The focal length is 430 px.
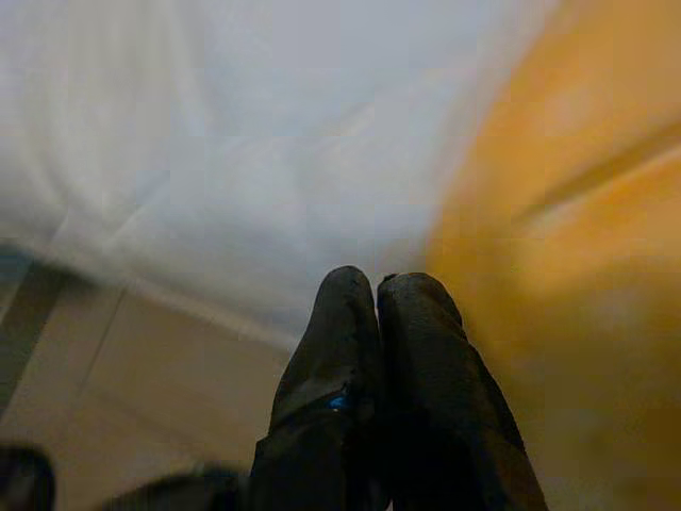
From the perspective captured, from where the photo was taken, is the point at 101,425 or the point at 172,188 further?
the point at 101,425

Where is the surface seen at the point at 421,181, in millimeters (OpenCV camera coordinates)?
(23, -20, 121)

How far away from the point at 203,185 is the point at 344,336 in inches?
4.39

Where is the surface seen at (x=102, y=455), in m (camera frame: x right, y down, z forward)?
(-0.462, 0.397, 0.834)

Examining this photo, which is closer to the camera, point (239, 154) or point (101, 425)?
point (239, 154)

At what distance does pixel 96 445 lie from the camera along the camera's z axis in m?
0.84

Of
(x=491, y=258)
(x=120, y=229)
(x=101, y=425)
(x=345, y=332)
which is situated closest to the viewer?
(x=345, y=332)

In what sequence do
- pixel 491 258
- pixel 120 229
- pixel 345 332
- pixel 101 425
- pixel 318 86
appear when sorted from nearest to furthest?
pixel 345 332 < pixel 491 258 < pixel 318 86 < pixel 120 229 < pixel 101 425

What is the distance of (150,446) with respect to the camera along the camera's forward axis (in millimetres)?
820

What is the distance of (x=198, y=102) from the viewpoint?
166 millimetres

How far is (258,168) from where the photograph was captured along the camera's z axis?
0.15m

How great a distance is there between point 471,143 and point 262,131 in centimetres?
7.4

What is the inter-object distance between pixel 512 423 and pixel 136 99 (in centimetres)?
18.5

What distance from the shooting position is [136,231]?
180 mm

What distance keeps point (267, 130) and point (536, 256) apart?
0.319 feet

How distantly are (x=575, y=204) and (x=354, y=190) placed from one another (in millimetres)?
60

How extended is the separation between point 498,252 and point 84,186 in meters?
0.18

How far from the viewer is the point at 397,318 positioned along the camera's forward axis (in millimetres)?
78

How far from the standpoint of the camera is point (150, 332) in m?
0.85

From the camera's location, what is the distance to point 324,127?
5.56 inches

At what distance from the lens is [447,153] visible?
0.12 m

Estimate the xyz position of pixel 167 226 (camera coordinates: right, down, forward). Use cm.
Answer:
(-6.8, -1.0, 17.0)
